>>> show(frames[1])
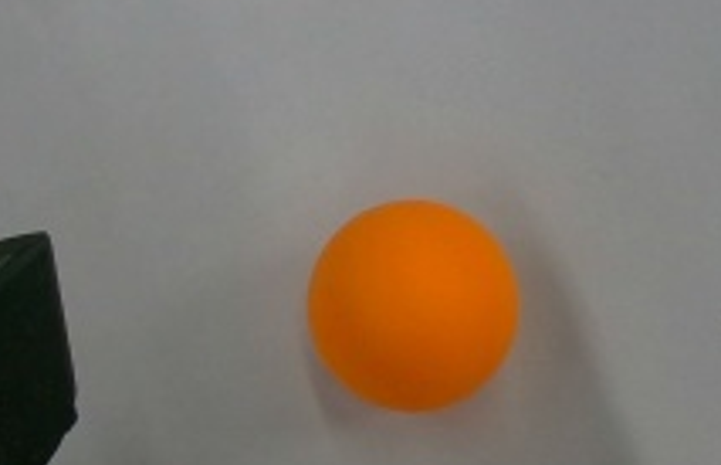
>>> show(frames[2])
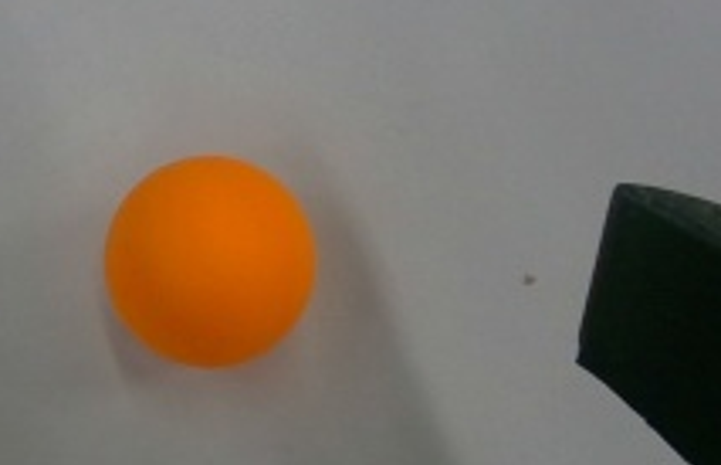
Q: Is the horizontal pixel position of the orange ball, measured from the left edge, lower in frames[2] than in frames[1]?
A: yes
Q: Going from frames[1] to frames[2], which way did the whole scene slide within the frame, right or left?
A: left
